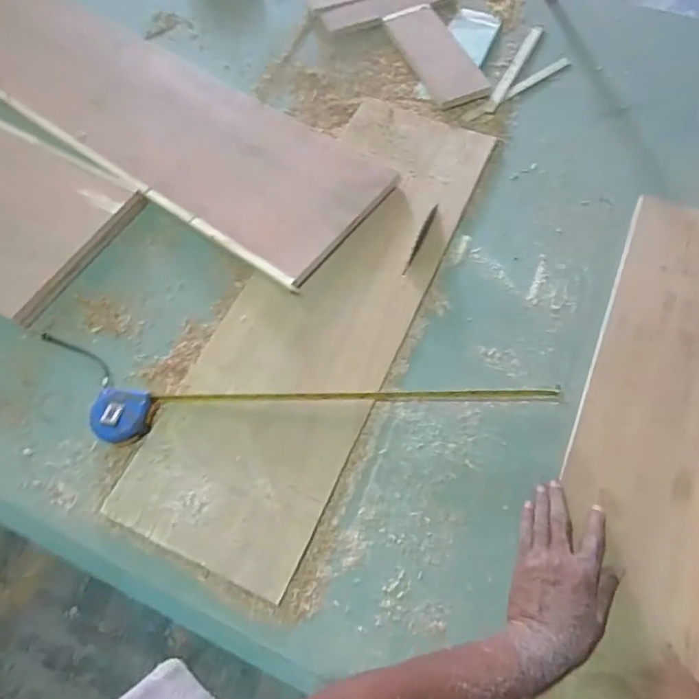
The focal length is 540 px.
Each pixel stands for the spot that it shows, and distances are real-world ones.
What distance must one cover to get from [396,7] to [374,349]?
73.4cm

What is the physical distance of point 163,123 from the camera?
36.24 inches

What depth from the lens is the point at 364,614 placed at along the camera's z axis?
1.847 feet

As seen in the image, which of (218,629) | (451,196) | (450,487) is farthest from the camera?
(451,196)

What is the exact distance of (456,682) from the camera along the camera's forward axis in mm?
398

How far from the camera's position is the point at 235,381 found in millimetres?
685

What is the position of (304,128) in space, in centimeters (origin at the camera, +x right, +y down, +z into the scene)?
(-7.4, -36.5, 89.5)

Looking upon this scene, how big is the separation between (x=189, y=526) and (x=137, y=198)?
1.586ft

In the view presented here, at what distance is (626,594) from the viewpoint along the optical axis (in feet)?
1.830

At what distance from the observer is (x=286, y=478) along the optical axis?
62.4 cm

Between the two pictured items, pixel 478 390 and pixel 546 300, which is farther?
pixel 546 300

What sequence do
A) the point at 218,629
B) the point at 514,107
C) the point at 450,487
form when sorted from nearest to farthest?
1. the point at 218,629
2. the point at 450,487
3. the point at 514,107

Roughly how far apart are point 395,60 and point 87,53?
58.0cm

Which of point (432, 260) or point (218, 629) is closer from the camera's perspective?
point (218, 629)

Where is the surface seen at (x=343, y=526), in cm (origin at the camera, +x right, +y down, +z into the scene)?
(-0.7, 19.8, 60.3)

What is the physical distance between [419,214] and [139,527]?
55.4cm

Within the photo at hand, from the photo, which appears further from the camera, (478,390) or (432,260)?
(432,260)

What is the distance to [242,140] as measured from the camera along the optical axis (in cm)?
89.0

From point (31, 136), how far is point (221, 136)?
0.973 feet

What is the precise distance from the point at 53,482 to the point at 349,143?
0.647 meters

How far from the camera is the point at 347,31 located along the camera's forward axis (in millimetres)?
1025

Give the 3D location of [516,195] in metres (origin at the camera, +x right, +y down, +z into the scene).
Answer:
(0.255, -0.235, 0.826)

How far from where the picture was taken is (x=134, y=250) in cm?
77.7
